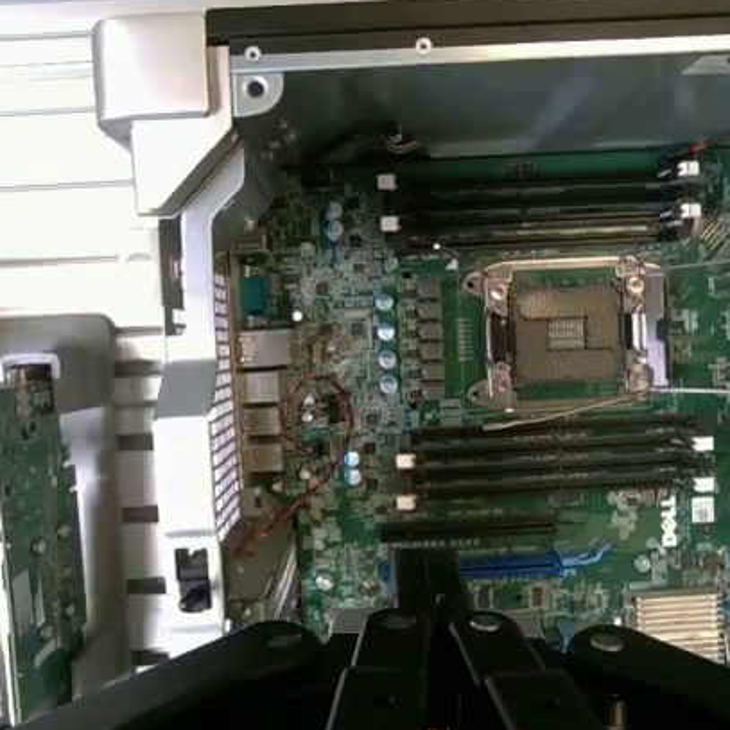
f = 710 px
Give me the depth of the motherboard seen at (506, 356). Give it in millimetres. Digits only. 358
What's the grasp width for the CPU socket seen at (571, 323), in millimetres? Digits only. 86
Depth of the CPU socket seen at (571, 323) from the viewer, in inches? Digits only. 14.1
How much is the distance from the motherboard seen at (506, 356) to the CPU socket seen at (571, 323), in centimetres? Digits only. 3.7
